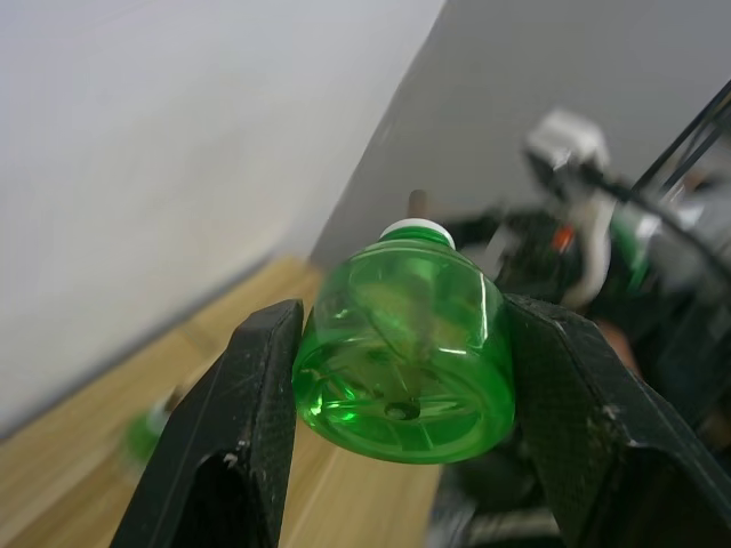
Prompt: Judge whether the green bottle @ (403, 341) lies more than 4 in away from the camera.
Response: No.

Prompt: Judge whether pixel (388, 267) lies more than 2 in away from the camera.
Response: Yes.

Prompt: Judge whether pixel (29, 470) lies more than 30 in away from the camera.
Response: No.

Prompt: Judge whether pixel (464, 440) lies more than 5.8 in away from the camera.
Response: No.

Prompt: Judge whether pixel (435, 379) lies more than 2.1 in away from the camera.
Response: Yes.

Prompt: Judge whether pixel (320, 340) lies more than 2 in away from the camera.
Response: Yes.

